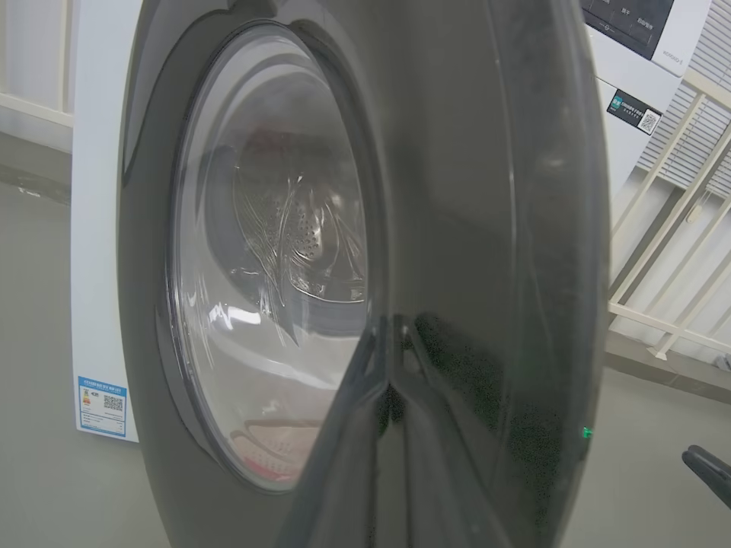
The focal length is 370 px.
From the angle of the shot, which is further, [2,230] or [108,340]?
[2,230]

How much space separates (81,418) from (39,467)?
0.076 metres

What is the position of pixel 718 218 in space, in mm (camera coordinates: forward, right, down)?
(1097, 1150, -179)

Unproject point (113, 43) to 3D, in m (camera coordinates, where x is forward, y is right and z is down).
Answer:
(0.328, -0.225, -0.207)

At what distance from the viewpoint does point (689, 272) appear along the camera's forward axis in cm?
123.3

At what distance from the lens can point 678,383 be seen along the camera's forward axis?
4.328 feet

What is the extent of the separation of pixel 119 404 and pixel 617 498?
0.982m

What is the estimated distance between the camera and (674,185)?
1.073m

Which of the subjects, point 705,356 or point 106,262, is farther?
point 705,356

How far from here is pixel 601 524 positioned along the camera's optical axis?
0.701 meters

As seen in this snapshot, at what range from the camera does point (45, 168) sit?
37.95 inches

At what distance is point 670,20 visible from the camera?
33.0 centimetres

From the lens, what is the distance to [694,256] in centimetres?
119.2

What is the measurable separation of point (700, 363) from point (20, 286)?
86.01 inches

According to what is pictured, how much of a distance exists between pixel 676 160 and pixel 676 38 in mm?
941

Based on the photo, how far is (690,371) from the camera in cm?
133.1

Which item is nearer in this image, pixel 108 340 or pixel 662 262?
pixel 108 340
